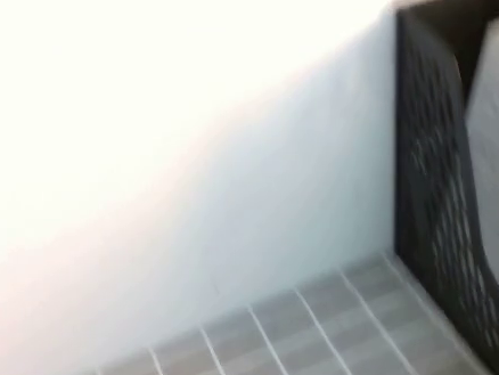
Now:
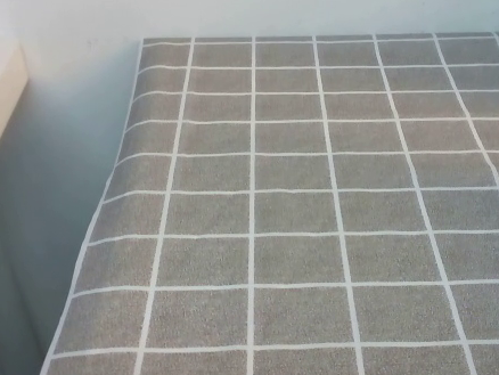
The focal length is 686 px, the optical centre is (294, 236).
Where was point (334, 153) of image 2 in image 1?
out of view
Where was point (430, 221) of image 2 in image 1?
out of view
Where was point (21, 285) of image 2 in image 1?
out of view
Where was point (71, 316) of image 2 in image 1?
out of view
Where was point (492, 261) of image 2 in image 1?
out of view
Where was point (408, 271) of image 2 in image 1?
out of view
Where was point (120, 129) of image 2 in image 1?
out of view
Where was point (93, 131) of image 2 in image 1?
out of view
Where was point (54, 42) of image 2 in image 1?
out of view
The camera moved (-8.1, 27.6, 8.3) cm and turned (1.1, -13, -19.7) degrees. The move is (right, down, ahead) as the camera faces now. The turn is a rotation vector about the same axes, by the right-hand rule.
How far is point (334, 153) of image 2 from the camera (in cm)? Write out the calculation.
Match in image 1: out of view, so can't triangulate
Depth ≈ 43.3 cm
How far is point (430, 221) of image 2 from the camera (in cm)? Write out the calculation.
Match in image 1: out of view, so can't triangulate
Depth ≈ 38.5 cm
